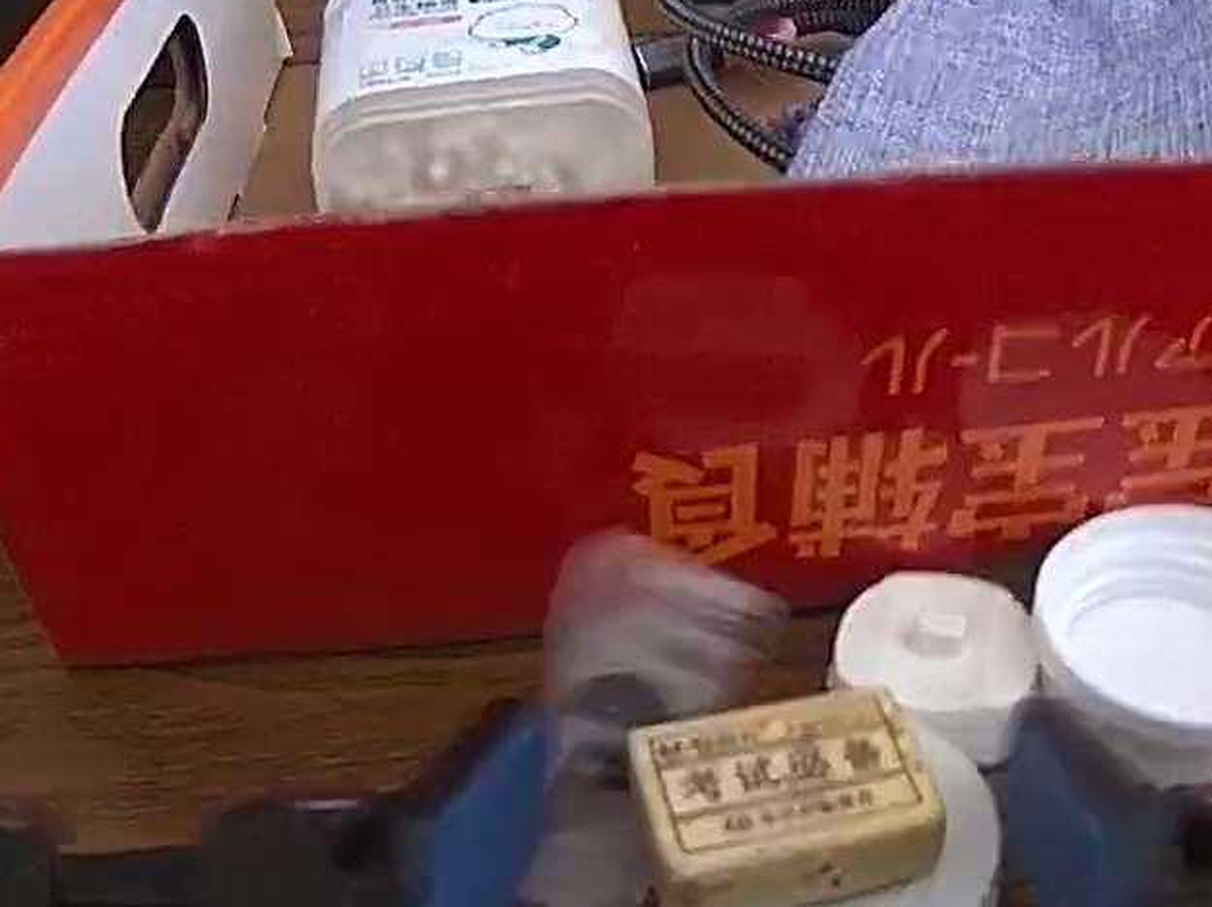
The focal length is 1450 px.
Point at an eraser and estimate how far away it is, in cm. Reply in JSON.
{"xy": [765, 805], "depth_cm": 15.3}
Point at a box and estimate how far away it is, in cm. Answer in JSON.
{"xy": [235, 419], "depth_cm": 16.7}
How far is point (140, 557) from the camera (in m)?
0.179
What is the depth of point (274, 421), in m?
0.168
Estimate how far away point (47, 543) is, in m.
0.175
